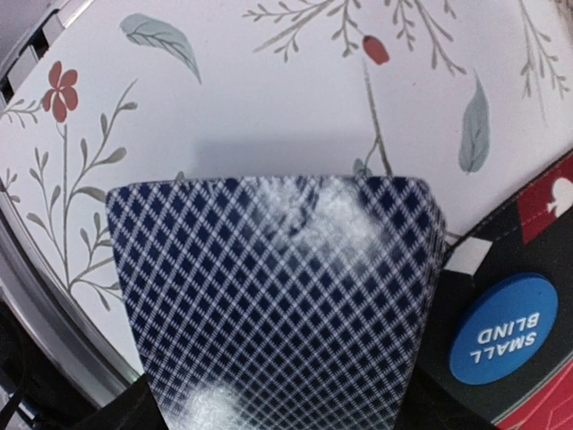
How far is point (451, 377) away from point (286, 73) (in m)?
0.119

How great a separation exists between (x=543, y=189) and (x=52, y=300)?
0.212 metres

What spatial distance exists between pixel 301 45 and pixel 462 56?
0.142 ft

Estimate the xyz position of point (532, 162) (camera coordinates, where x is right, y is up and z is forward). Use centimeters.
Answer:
(7.5, 1.5, 7.0)

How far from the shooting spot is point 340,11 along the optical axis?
0.065m

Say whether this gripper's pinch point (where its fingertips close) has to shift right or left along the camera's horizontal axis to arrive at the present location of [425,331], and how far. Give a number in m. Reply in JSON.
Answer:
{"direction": "right", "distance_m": 0.046}

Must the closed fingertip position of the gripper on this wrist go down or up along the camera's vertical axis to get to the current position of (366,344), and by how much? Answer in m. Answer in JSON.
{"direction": "up", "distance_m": 0.024}

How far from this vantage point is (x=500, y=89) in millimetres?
66

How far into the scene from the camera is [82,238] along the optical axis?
88mm

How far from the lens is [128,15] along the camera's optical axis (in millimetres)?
67

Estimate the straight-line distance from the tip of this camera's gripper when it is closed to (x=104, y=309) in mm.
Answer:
69

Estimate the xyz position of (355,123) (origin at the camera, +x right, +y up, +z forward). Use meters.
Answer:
(0.018, 0.022, 0.073)

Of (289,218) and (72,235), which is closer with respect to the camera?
(289,218)

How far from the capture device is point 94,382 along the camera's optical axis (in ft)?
0.398

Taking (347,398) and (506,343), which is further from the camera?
(506,343)

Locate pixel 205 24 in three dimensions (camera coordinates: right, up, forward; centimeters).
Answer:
(-2.0, 4.9, 6.8)

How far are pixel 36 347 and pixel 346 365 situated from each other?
15.4cm

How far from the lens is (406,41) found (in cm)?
6.5

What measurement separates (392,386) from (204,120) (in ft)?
0.266

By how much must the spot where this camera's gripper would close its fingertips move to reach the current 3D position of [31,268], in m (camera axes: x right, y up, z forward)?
(-0.129, 0.023, 0.023)

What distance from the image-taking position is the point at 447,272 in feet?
0.266

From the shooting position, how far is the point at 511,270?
0.079m

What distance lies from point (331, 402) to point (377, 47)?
0.087 meters

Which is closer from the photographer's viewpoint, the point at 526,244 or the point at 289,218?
the point at 289,218

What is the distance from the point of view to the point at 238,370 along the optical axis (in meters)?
0.062
